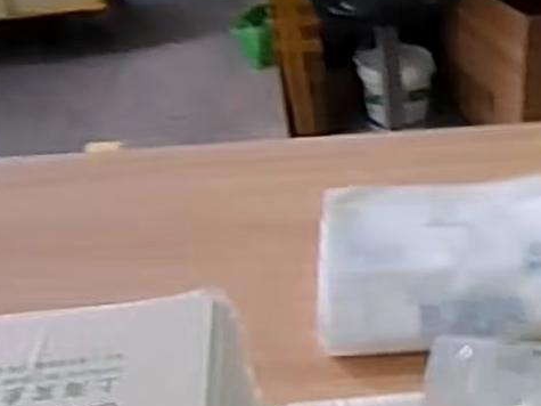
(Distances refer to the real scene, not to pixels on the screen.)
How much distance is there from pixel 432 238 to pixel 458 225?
4.7 cm

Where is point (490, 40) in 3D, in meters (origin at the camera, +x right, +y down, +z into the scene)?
(0.654, -0.481, 2.638)

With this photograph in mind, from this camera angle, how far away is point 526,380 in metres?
0.625

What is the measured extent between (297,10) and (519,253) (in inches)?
75.89

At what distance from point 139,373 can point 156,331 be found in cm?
4.0

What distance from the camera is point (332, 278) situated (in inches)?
37.94

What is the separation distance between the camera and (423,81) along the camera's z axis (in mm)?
2925

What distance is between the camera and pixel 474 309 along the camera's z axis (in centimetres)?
94.9

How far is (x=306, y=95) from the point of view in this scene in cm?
292.5

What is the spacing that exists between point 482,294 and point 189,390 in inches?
16.53

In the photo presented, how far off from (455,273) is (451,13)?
6.357ft

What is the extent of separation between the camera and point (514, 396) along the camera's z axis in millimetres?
614

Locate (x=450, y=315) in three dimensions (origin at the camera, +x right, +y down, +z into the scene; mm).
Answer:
(195, 122, 952)

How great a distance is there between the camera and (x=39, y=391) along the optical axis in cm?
68.4

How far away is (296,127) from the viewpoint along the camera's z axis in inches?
115.80

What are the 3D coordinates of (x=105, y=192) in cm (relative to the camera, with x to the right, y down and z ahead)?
(-24.8, -1.6, 134.7)

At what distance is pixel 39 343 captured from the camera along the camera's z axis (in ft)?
2.372
